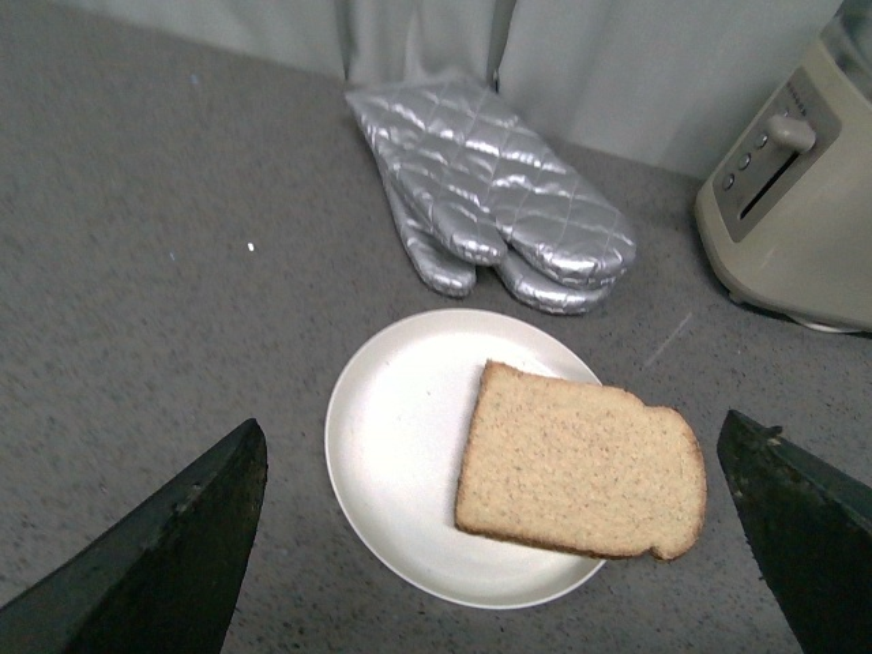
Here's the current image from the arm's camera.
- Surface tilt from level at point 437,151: 6 degrees
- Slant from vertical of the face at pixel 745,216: 0 degrees
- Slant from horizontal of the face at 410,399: 2 degrees
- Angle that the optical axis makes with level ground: 50 degrees
